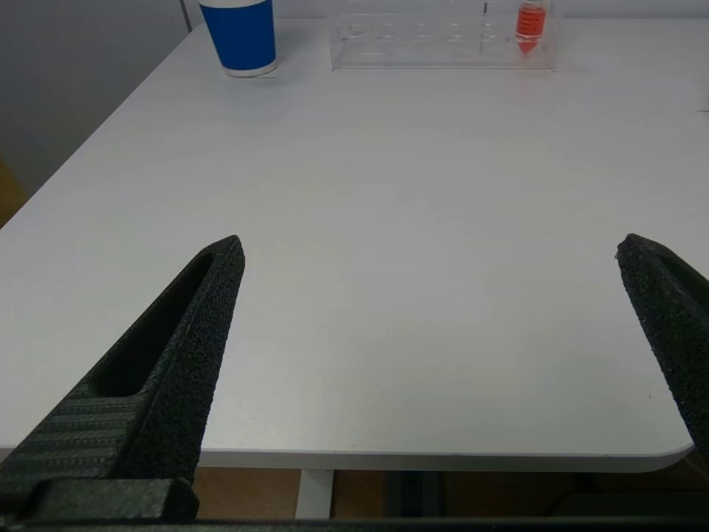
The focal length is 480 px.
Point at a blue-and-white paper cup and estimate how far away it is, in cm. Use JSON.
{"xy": [235, 28], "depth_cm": 47.0}
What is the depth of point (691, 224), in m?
0.324
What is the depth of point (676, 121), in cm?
43.4
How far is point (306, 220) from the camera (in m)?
0.333
